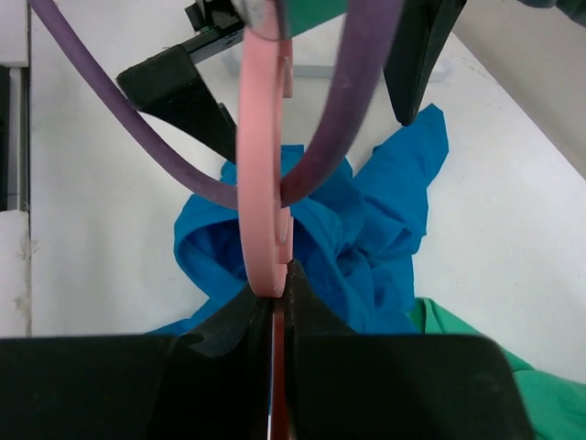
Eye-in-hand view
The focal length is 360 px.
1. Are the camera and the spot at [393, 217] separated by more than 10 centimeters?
yes
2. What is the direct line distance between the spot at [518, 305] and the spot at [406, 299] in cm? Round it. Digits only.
15
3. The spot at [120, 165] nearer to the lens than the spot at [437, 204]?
yes
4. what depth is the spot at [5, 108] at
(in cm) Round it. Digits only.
37
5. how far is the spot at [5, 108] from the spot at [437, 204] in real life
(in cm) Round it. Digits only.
49
